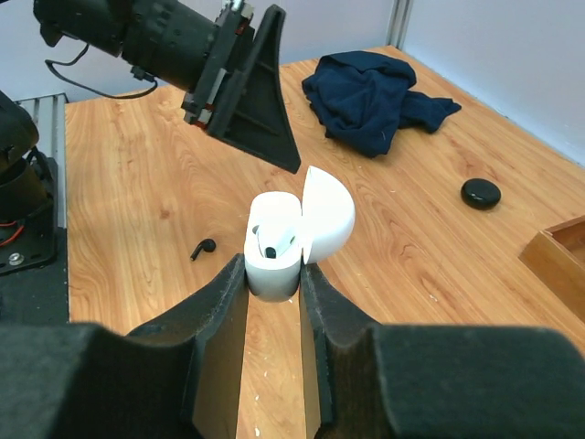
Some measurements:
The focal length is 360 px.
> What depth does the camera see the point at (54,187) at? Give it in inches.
Around 18.5 inches.
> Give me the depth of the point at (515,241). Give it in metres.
It's roughly 0.429 metres from the lens.
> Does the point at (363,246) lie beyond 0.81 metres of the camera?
No.
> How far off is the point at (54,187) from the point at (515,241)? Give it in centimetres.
Somewhere around 59.4 centimetres.
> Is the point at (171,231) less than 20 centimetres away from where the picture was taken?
No.
